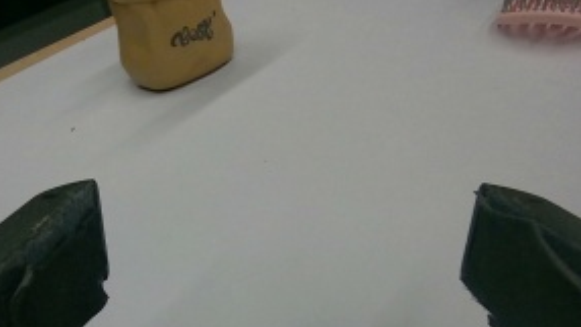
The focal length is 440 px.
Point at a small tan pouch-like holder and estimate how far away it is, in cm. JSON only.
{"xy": [167, 11], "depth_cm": 28.0}
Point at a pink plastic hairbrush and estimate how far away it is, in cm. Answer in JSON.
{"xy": [571, 9], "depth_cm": 26.9}
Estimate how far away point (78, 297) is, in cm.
8.7
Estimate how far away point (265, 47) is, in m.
0.345
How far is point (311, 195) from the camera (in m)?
0.210
